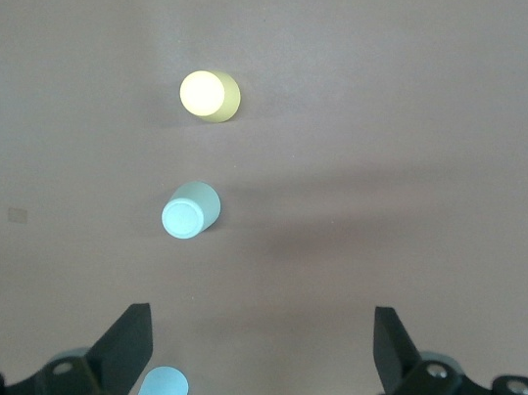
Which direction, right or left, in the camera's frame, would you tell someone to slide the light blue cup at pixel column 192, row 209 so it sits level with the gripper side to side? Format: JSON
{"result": "right"}
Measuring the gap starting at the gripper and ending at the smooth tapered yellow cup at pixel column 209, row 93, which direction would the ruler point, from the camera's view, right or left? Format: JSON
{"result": "left"}
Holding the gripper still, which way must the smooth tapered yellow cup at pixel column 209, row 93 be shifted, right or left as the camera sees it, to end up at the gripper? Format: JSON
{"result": "right"}
